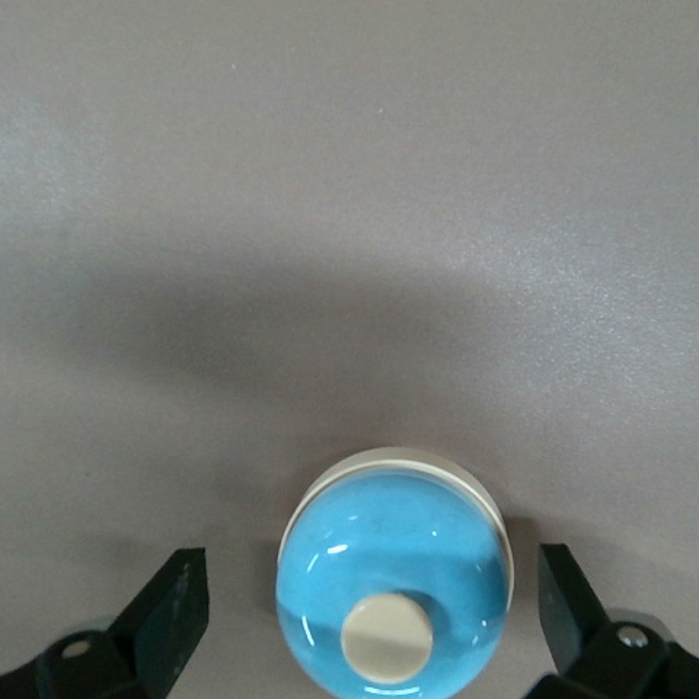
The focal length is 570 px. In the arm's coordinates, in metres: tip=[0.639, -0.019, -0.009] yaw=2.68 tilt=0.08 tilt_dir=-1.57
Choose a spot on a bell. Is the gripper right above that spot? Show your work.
Bell: at (393, 583)
Spot straight below the gripper: (372, 556)
Offset right in the picture ≈ 0.009 m
Offset up in the picture ≈ 0.010 m (measured in the arm's xy plane; from this camera angle, the point appears below the landing spot)
Picture right, in the arm's axes = (cos(yaw), sin(yaw)) = (cos(2.68), sin(2.68)) = (-0.895, 0.445)
Picture up, in the arm's axes = (-sin(yaw), cos(yaw)) = (-0.445, -0.895)
Move = offset right * picture right + offset up * picture up = 0.009 * (-0.895, 0.445) + 0.010 * (-0.445, -0.895) = (-0.013, -0.005) m
Goal = tip + move = (0.639, -0.019) + (-0.013, -0.005) = (0.626, -0.024) m
Distance to move = sqrt((-0.013)^2 + (-0.005)^2) = 0.014 m
Lined up (within 0.02 m)? 0.014 < 0.02, so yes
